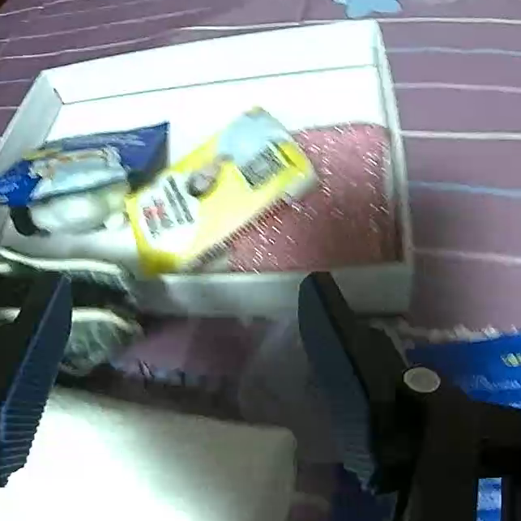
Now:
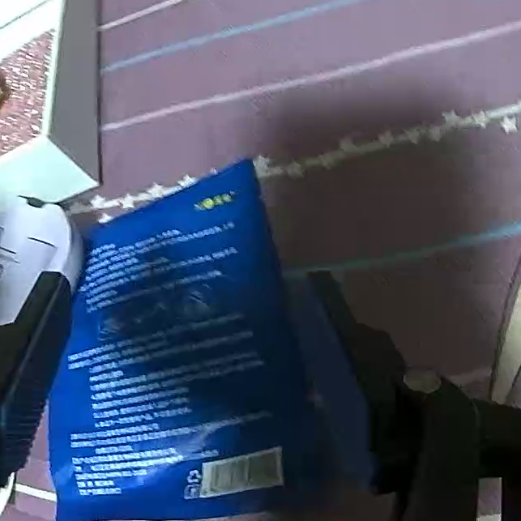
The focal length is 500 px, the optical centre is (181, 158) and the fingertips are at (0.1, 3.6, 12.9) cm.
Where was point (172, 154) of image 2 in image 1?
[479, 300]
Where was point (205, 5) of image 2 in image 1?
[509, 155]
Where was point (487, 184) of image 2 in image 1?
out of view
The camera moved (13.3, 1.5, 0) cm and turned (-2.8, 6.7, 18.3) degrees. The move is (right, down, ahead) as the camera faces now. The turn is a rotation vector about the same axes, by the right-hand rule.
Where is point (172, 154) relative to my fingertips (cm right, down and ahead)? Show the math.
Match in image 1: (479, 300)
Lens distortion: too large to triangulate
Estimated depth ≈ 21.5 cm
Right of the camera = (x − centre x) × depth ÷ focal length = (172 − 181) × 21.5 ÷ 500 = -0.4 cm
Down from the camera = (y − centre y) × depth ÷ focal length = (154 − 158) × 21.5 ÷ 500 = -0.2 cm
Offset = (right, down, depth) − fingertips = (-0.4, -0.2, 21.5) − (0.1, 3.6, 12.9) = (-0.5, -3.8, 8.6) cm
Between the fingers? no
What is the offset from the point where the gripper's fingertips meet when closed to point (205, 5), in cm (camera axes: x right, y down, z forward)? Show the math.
Match in image 1: (509, 155)
Lens distortion: too large to triangulate
Estimated depth ≈ 26.4 cm
Right of the camera ≈ 1.3 cm
Down from the camera ≈ -8.4 cm
Offset = (right, down, depth) − fingertips = (1.3, -8.4, 26.4) − (0.1, 3.6, 12.9) = (1.2, -12.0, 13.5) cm
Between the fingers? no
